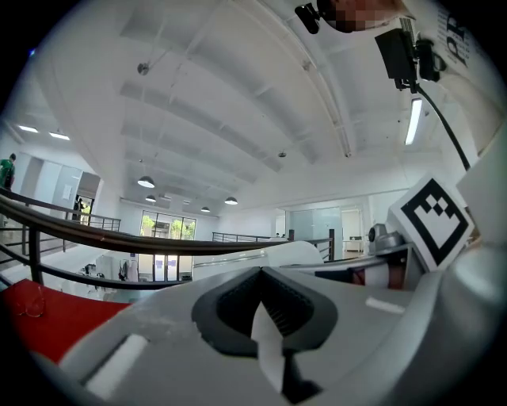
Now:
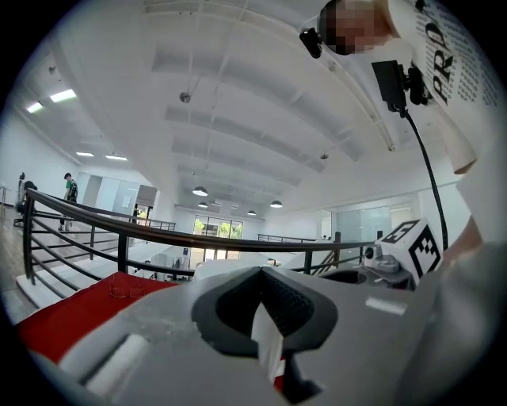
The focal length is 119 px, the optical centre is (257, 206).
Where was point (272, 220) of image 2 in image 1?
[227, 218]
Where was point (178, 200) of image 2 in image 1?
[124, 192]
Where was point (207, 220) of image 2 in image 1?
[156, 216]
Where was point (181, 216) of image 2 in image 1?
[126, 212]
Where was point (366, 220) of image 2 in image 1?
[317, 219]
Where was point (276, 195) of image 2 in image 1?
[232, 191]
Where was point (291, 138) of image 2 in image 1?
[252, 133]
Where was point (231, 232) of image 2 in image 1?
[184, 230]
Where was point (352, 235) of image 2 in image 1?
[304, 233]
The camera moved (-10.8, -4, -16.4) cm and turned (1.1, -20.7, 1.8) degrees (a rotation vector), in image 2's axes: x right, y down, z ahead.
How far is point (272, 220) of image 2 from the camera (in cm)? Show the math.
In image 1: (227, 218)
Lens distortion: small
With the camera's turn undone = (227, 218) rotated by (-1.1, 20.7, -1.8) degrees = (271, 220)
Shift in x = 271 - 272 = -1 px, too small to triangulate
Depth by eye ≈ 662.6 cm
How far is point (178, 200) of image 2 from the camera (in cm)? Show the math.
In image 1: (124, 192)
Lens distortion: too large to triangulate
Depth by eye ≈ 580.1 cm
